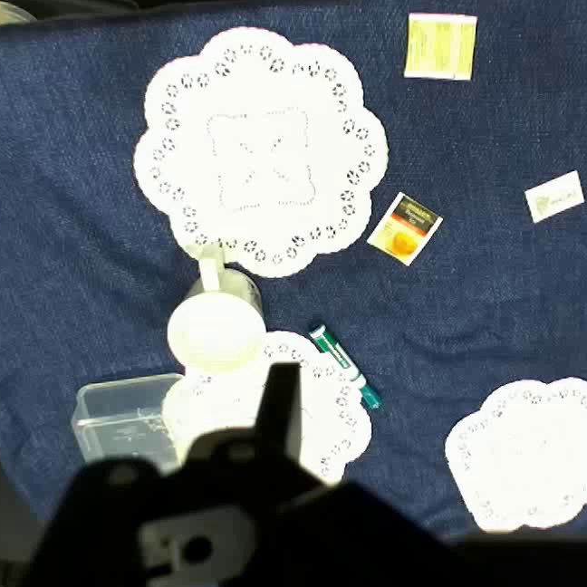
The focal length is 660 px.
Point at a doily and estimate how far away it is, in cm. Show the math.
Position in the image: (262, 149)
Edges: (148, 123), (378, 181)
Span in pixels = sqrt((378 - 148)^2 + (181 - 123)^2) = 237 px
True span ≈ 23.3 cm
Distance = focal length * true span / span in pixels = 660 * 23.3 / 237 = 64.9 cm
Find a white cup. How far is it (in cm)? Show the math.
Position in the image: (217, 331)
Edges: (197, 371), (242, 273)
Span in pixels = sqrt((242 - 197)^2 + (371 - 273)^2) = 108 px
True span ≈ 11.1 cm
Distance = focal length * true span / span in pixels = 660 * 11.1 / 108 = 67.8 cm
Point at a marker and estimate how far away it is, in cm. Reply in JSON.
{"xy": [326, 342], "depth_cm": 76.6}
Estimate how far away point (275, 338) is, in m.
0.762
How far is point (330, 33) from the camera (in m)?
0.620
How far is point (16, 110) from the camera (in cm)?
63.2
